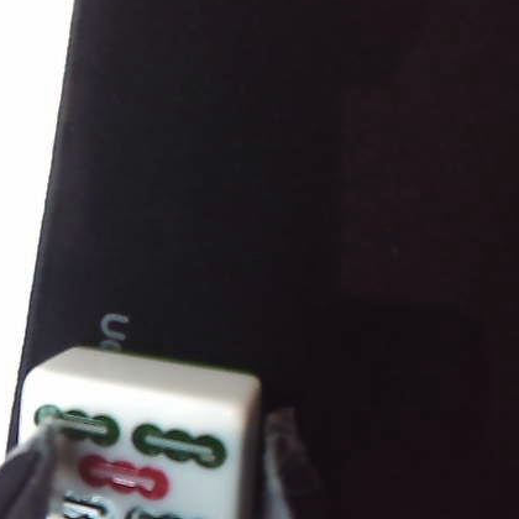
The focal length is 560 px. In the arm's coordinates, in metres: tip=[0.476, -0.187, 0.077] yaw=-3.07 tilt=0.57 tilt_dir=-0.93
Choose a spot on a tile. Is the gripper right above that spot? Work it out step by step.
Tile: pixel (139, 446)
Spot straight below the gripper: (166, 440)
Gap right in the picture ≈ -0.005 m
Gap up in the picture ≈ -0.002 m
Picture right, in the arm's axes = (cos(yaw), sin(yaw)) = (cos(-3.07), sin(-3.07)) = (-0.997, -0.072)
Picture up, in the arm's axes = (-sin(yaw), cos(yaw)) = (0.072, -0.997)
Move = gap right × picture right + gap up × picture up = -0.005 × (-0.997, -0.072) + (-0.002) × (0.072, -0.997) = (0.005, 0.002) m
Target = tip + move = (0.476, -0.187) + (0.005, 0.002) = (0.481, -0.185) m
Distance to move = √(0.005² + 0.002²) = 0.005 m
Lined up (within 0.02 m)? 0.005 < 0.02, so yes
